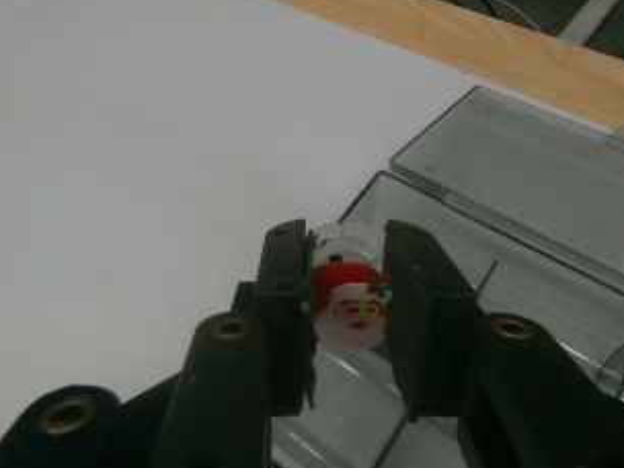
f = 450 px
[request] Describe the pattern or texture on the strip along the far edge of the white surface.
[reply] It has a light brown wood-grain look.
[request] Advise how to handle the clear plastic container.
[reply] Hold it gently by its outer walls and avoid squeezing or knocking it, as clear plastic can crack or scratch.
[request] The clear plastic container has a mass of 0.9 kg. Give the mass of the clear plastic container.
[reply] The clear plastic container has a mass of 0.9 kg.
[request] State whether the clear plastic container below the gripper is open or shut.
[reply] Open
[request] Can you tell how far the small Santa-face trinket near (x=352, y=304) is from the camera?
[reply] 86 mm
